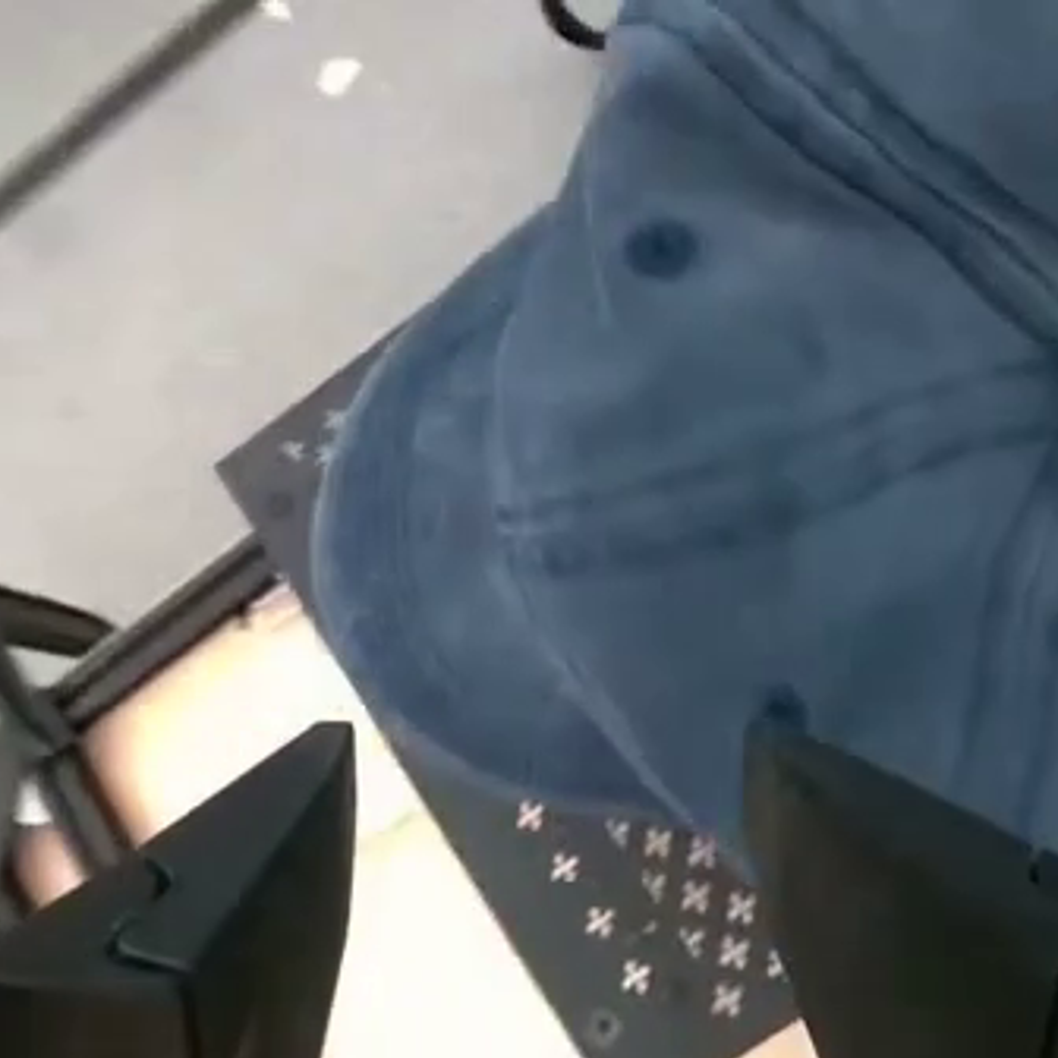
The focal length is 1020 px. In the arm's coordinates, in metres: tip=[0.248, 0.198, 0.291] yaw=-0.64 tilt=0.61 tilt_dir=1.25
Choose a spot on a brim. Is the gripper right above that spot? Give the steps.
Brim: pixel (458, 681)
Going straight down, the gripper lands at: (596, 776)
Gap right in the image ≈ -0.024 m
Gap up in the image ≈ 0.017 m
Image right, in the arm's axes = (cos(yaw), sin(yaw)) = (cos(-0.64), sin(-0.64)) = (0.802, -0.597)
Image up, in the arm's axes = (-sin(yaw), cos(yaw)) = (0.597, 0.802)
Move = gap right × image right + gap up × image up = -0.024 × (0.802, -0.597) + 0.017 × (0.597, 0.802) = (-0.009, 0.028) m
Target = tip + move = (0.248, 0.198) + (-0.009, 0.028) = (0.239, 0.226) m
Length of the move = √((-0.009)² + 0.028²) = 0.029 m
Lined up (within 0.02 m)? 0.029 ≥ 0.02, so no
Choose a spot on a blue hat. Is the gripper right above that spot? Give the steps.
Blue hat: pixel (788, 458)
Going straight down, the gripper lands at: (596, 776)
Gap right in the image ≈ 0.032 m
Gap up in the image ≈ 0.044 m
Image right, in the arm's axes = (cos(yaw), sin(yaw)) = (cos(-0.64), sin(-0.64)) = (0.802, -0.597)
Image up, in the arm's axes = (-sin(yaw), cos(yaw)) = (0.597, 0.802)
Move = gap right × image right + gap up × image up = 0.032 × (0.802, -0.597) + 0.044 × (0.597, 0.802) = (0.052, 0.016) m
Target = tip + move = (0.248, 0.198) + (0.052, 0.016) = (0.300, 0.214) m
Length of the move = √(0.052² + 0.016²) = 0.054 m
Lined up (within 0.02 m)? 0.054 ≥ 0.02, so no
